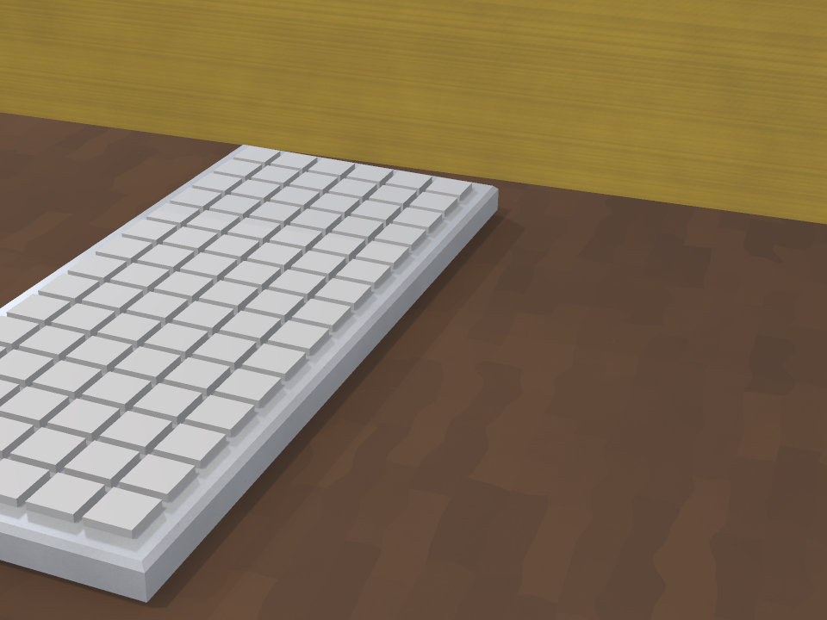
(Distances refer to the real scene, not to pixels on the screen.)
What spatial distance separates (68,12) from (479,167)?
0.313 meters

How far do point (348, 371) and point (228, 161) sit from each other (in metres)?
0.181

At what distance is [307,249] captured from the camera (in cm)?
55.5

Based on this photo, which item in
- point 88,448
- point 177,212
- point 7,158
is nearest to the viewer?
point 88,448

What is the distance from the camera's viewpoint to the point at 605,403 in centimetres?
48.2

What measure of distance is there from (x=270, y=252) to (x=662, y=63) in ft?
1.327

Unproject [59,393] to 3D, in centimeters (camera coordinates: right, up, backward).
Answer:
(-11.5, -2.7, -45.1)

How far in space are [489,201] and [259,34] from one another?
0.380m

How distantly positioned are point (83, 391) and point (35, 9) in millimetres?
605

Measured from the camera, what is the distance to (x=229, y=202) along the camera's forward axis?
23.25 inches

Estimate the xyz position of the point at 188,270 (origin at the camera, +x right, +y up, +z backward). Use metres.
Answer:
(-0.086, 0.015, -0.531)

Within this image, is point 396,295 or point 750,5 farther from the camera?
point 750,5

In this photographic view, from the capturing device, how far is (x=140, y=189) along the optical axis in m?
0.647

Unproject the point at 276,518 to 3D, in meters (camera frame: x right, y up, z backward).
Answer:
(-0.041, -0.063, -0.417)

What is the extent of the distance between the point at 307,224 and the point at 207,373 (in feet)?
0.418

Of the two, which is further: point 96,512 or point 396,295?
point 396,295

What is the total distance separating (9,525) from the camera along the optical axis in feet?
1.275

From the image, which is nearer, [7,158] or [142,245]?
[142,245]

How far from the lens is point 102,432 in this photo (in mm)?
427

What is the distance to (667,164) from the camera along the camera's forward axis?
89.2 centimetres

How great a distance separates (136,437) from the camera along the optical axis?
42.4 centimetres

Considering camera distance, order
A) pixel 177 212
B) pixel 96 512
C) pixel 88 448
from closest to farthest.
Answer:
1. pixel 96 512
2. pixel 88 448
3. pixel 177 212

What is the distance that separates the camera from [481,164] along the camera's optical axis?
932mm
